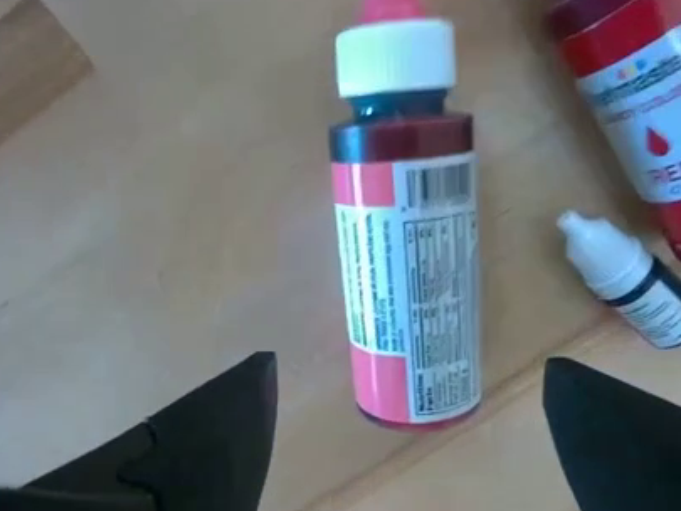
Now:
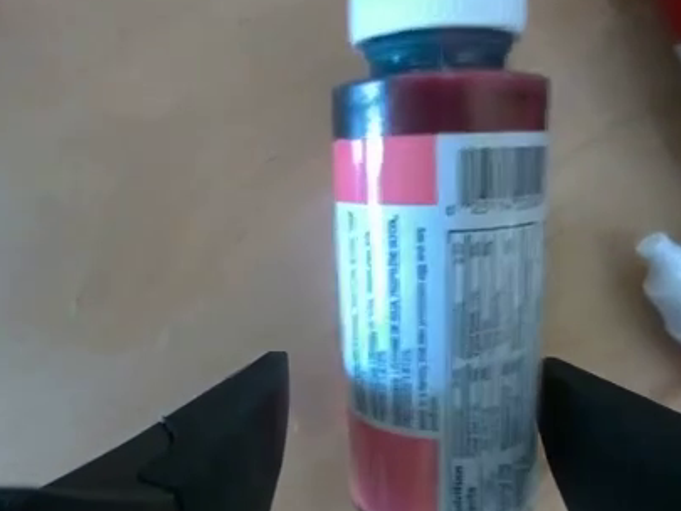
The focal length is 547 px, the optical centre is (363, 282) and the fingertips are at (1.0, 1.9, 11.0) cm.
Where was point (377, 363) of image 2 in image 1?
[364, 309]
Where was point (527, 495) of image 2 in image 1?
[470, 393]
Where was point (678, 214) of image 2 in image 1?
[587, 197]
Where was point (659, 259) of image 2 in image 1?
[570, 230]
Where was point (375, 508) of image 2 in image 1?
[369, 399]
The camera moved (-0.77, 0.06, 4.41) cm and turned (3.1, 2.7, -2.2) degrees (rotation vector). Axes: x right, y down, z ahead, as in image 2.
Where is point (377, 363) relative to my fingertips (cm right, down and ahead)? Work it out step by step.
Same point in image 1: (364, 309)
Lens distortion: small
With the camera's turn undone = (364, 309) rotated by (-3.1, -2.7, 2.2) degrees = (337, 338)
Parallax in x = 337 - 377 = -40 px
Pixels from centre = 337 - 363 = -26 px
Depth = (focal length × move right - pixels from centre × move ahead) / parallax = (547 × (-0.77) - (-26) × 4.41) / (-40) = (-421.19 - (-114.66)) / (-40) = -306.53 / (-40) = 7.7 cm
Right of the camera = (x - centre x) × depth / focal length = (377 - 363) × 7.7 / 547 = 0.2 cm
Down from the camera = (y - centre y) × depth / focal length = (363 - 282) × 7.7 / 547 = 1.1 cm
From the fingertips = (right, down, depth) - fingertips = (0.2, 1.1, 7.7) - (1.0, 1.9, 11.0) = (-0.8, -0.8, -3.3) cm
Is that point where the fingertips would close? no
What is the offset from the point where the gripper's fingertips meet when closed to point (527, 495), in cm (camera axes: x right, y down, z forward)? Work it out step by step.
Same point in image 1: (470, 393)
Lens distortion: small
With the camera's turn undone = (470, 393) rotated by (-3.1, -2.7, 2.2) degrees = (440, 427)
Parallax in x = 440 - 527 = -87 px
Pixels from centre = 440 - 363 = 77 px
Depth = (focal length × move right - pixels from centre × move ahead) / parallax = (547 × (-0.77) - 77 × 4.41) / (-87) = (-421.19 - 339.57) / (-87) = -760.76 / (-87) = 8.7 cm
Right of the camera = (x - centre x) × depth / focal length = (527 - 363) × 8.7 / 547 = 2.6 cm
Down from the camera = (y - centre y) × depth / focal length = (495 - 282) × 8.7 / 547 = 3.4 cm
From the fingertips = (right, down, depth) - fingertips = (2.6, 3.4, 8.7) - (1.0, 1.9, 11.0) = (1.6, 1.5, -2.3) cm
Is that point where the fingertips would close? maybe
